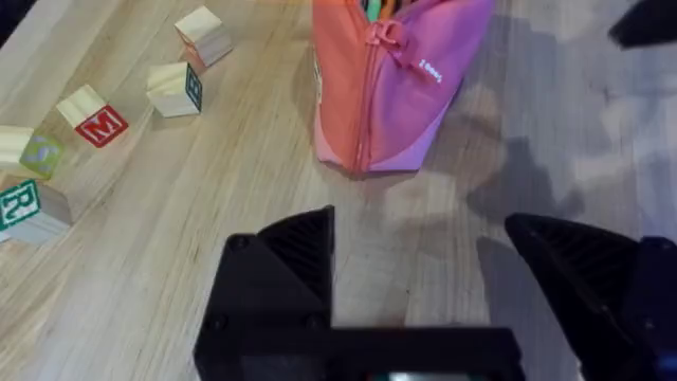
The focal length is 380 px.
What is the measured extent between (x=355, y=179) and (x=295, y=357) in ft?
0.555

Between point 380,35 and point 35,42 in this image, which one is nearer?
point 380,35

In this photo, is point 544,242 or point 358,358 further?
point 544,242

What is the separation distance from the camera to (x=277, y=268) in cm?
16.4

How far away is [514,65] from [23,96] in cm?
41.9

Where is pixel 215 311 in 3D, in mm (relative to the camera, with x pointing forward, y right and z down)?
(149, -46, 45)

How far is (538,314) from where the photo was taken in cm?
23.2

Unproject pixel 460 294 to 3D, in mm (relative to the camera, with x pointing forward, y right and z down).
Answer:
(240, 78, 62)

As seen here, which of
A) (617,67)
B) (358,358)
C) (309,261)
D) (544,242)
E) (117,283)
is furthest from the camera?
(617,67)

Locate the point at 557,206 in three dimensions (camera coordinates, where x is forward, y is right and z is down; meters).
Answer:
(0.259, 0.150, 0.008)

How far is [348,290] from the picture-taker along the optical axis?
24.7 cm

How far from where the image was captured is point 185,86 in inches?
11.42

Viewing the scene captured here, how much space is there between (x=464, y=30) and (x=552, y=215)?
5.34 inches

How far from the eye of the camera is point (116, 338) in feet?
0.806

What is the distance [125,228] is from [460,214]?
0.237 m

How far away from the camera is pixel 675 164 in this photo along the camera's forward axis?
0.265 meters

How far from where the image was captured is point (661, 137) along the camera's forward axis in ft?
0.900

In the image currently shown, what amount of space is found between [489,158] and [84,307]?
29.6cm

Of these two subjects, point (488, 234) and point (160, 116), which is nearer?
point (488, 234)

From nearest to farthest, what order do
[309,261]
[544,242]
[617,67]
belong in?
[544,242]
[309,261]
[617,67]

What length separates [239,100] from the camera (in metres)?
0.317

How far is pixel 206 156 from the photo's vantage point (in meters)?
0.297

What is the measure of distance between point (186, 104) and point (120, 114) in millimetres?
66
